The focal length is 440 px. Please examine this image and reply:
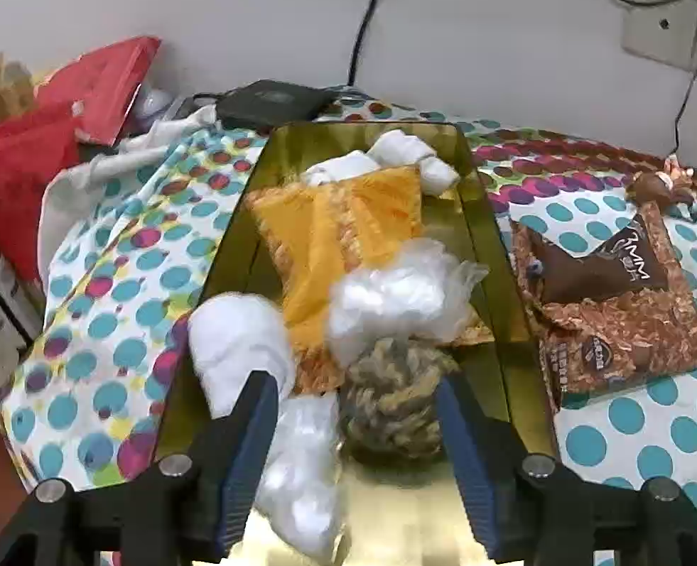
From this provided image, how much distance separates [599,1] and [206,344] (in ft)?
1.54

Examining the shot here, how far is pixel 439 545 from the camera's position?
0.17 m

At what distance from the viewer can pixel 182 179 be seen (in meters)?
0.39

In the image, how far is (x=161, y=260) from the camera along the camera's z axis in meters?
0.31

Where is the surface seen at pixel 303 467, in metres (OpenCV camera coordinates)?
(-0.017, 0.071, 0.157)

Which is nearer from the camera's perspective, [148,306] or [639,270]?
[639,270]

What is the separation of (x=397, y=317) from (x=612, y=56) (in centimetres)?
40.4

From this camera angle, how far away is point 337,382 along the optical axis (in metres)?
0.22

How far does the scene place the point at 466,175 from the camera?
309 millimetres

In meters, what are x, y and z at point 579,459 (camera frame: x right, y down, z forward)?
(0.118, 0.092, 0.188)

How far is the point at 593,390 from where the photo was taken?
0.655 ft

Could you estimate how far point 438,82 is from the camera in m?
0.46

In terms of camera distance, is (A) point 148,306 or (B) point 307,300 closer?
(B) point 307,300

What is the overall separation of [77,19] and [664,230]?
813 millimetres

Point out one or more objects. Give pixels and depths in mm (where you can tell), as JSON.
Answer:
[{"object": "gold tin tray", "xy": [495, 265]}, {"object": "orange packet", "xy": [342, 229], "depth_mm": 239}, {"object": "brownish yarn ball", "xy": [392, 400], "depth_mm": 168}, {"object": "brown chocolate snack bag", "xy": [612, 300], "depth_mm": 212}]

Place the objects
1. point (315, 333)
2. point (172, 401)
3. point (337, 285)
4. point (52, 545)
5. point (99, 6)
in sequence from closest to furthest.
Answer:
point (52, 545) < point (172, 401) < point (337, 285) < point (315, 333) < point (99, 6)

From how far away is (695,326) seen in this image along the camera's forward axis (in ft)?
0.70

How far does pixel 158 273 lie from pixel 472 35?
39.2 centimetres
